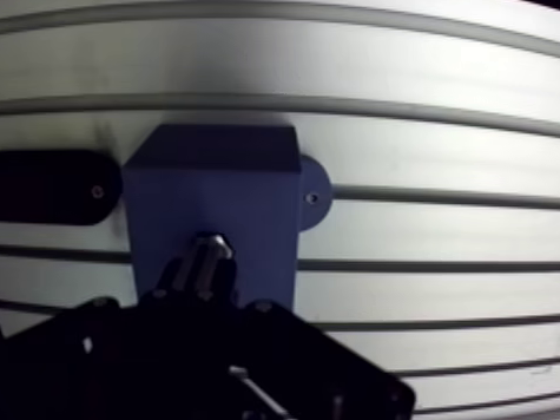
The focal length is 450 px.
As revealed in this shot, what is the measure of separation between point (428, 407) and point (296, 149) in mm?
268

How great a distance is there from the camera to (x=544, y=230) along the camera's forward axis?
271 mm

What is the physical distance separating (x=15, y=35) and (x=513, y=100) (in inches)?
11.43

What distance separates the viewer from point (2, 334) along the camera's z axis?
30.8cm

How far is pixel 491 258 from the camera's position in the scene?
10.99 inches

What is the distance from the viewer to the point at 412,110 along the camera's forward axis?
243 mm

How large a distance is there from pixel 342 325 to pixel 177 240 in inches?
6.35

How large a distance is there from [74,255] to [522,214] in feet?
0.98

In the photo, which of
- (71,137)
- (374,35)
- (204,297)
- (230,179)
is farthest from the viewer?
(71,137)

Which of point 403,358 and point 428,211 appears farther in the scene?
point 403,358

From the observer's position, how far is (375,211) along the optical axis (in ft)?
0.86

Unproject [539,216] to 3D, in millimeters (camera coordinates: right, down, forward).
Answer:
(173, 4, 266)

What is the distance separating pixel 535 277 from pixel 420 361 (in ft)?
0.35

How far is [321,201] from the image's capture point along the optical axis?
9.79 inches

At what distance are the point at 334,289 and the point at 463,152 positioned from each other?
0.12 meters

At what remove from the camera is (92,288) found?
0.29m

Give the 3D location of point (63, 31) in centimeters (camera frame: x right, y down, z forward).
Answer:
(-12.0, -9.9, 21.4)

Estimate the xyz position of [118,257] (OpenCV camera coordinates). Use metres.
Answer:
(-0.105, 0.031, 0.281)

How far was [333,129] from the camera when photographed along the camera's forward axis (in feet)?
0.79

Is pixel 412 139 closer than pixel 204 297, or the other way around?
pixel 204 297

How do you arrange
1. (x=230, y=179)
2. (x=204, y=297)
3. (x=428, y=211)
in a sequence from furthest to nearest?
(x=428, y=211)
(x=230, y=179)
(x=204, y=297)

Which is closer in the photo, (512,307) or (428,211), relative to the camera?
(428,211)

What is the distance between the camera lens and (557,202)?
0.878 ft
